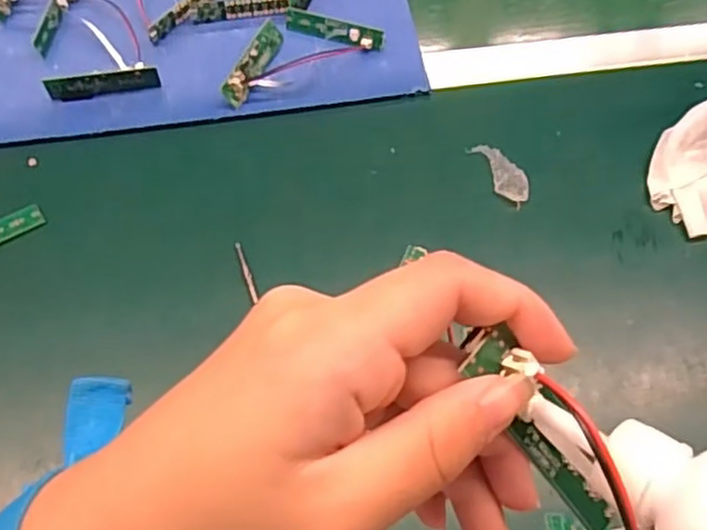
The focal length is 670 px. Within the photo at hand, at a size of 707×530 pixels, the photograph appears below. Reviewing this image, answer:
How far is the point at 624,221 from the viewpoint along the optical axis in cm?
48.9

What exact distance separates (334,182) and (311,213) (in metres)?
0.031

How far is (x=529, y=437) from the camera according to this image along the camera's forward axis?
0.580 ft

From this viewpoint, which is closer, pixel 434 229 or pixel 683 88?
pixel 434 229

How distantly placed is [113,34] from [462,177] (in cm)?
30.1

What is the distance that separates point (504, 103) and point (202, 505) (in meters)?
0.464

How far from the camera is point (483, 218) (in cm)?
49.1

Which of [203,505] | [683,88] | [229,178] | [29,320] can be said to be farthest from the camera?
[683,88]

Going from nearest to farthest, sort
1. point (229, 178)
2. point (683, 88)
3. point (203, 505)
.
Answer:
1. point (203, 505)
2. point (229, 178)
3. point (683, 88)

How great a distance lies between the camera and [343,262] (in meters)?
0.473

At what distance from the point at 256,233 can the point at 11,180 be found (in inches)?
7.34

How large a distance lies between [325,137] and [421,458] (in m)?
0.403

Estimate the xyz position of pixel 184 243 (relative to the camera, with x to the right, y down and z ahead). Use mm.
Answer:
(-118, -15, 474)

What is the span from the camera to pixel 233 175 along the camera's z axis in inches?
19.76

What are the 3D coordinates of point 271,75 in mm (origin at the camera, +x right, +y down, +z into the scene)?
(-65, -150, 538)

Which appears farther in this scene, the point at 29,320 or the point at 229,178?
the point at 229,178

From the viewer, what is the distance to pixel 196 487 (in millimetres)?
141

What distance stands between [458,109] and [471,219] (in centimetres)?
10.0

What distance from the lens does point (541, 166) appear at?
0.510m

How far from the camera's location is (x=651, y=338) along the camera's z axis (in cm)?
44.7

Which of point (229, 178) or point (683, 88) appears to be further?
point (683, 88)

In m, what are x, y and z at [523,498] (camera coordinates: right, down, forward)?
(0.046, 0.063, 0.181)

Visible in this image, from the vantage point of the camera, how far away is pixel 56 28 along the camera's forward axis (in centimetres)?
55.4
